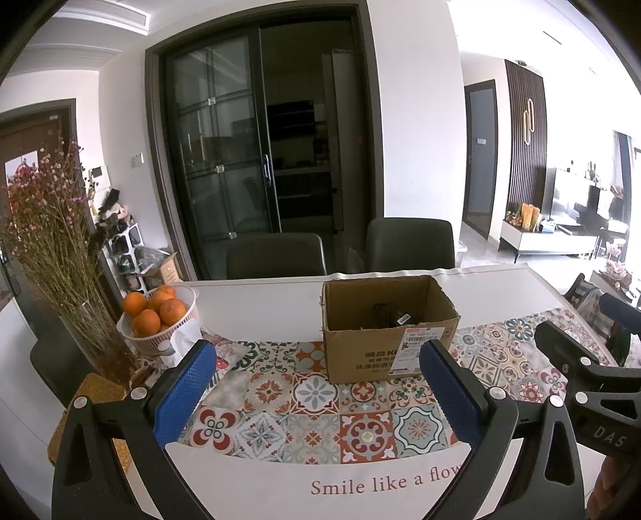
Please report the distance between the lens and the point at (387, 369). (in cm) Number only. 42.7
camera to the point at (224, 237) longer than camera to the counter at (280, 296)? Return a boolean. true
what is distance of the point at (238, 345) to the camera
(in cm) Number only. 52.5
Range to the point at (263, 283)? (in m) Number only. 0.815
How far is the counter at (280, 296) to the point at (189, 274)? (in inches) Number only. 57.3
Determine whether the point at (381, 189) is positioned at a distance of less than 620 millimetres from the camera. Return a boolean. false
